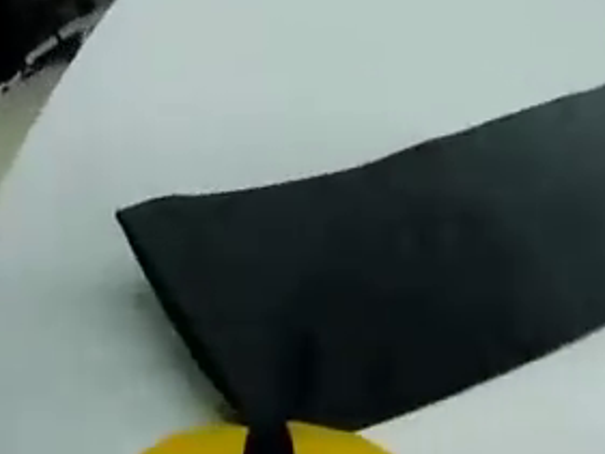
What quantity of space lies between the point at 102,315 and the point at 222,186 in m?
0.07

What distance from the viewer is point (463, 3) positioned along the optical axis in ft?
1.07

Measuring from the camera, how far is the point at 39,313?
14.9cm

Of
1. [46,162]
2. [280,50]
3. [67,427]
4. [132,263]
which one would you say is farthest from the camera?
[280,50]

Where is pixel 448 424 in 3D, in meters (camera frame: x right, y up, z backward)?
(0.047, -0.062, -0.129)

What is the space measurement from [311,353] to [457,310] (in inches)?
2.09

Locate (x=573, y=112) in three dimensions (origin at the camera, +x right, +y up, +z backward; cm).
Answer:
(15.9, 6.5, -22.7)

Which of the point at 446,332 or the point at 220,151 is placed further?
the point at 220,151

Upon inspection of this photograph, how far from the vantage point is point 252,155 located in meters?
0.20

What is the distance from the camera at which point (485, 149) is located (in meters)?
0.20

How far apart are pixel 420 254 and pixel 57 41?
76.82 inches

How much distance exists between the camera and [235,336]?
0.14m

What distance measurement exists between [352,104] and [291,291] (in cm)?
11.7

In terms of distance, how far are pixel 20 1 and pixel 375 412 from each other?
1742 mm

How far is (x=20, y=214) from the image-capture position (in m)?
0.18

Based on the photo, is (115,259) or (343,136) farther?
(343,136)

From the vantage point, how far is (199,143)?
0.21m

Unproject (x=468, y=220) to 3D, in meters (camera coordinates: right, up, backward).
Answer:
(0.066, 0.003, -0.174)

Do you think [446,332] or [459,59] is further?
[459,59]

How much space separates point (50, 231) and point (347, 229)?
0.406ft

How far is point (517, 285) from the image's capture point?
0.16 m

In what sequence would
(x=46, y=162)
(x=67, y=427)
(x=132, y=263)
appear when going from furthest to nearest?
(x=46, y=162), (x=132, y=263), (x=67, y=427)

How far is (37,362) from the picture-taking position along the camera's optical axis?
0.14 meters
